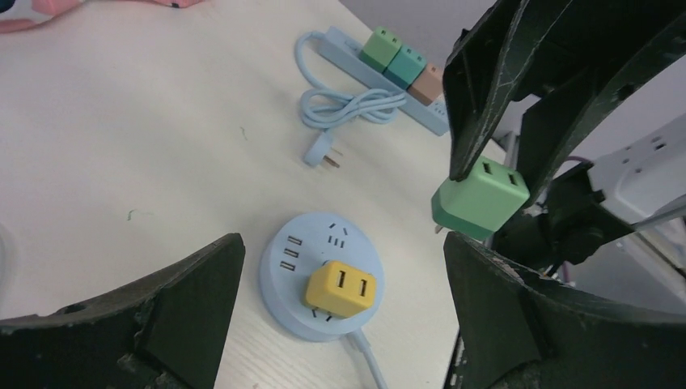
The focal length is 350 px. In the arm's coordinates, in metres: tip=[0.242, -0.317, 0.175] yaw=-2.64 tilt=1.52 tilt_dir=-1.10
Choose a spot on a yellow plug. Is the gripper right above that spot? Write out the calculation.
Yellow plug: pixel (341, 287)
Where the gripper would land: (246, 333)
Error right in the picture: about 0.045 m
Error up in the picture: about 0.018 m
Picture right, in the arm's axes = (cos(yaw), sin(yaw)) = (cos(-2.64), sin(-2.64)) = (-0.877, -0.481)
Picture up, in the arm's axes = (-sin(yaw), cos(yaw)) = (0.481, -0.877)
Move = error right * picture right + error up * picture up = 0.045 * (-0.877, -0.481) + 0.018 * (0.481, -0.877) = (-0.031, -0.037) m
Goal = tip + move = (0.242, -0.317) + (-0.031, -0.037) = (0.211, -0.354) m
Distance to move = sqrt((-0.031)^2 + (-0.037)^2) = 0.048 m
Lined up (within 0.02 m)? 0.048 >= 0.02, so no
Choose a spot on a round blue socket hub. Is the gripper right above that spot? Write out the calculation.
Round blue socket hub: pixel (318, 238)
Where the gripper would land: (246, 333)
Error right in the picture: about 0.043 m
Error up in the picture: about 0.077 m
Picture right, in the arm's axes = (cos(yaw), sin(yaw)) = (cos(-2.64), sin(-2.64)) = (-0.877, -0.481)
Picture up, in the arm's axes = (-sin(yaw), cos(yaw)) = (0.481, -0.877)
Move = error right * picture right + error up * picture up = 0.043 * (-0.877, -0.481) + 0.077 * (0.481, -0.877) = (-0.001, -0.088) m
Goal = tip + move = (0.242, -0.317) + (-0.001, -0.088) = (0.241, -0.405) m
Distance to move = sqrt((-0.001)^2 + (-0.088)^2) = 0.088 m
Lined up (within 0.02 m)? 0.088 >= 0.02, so no
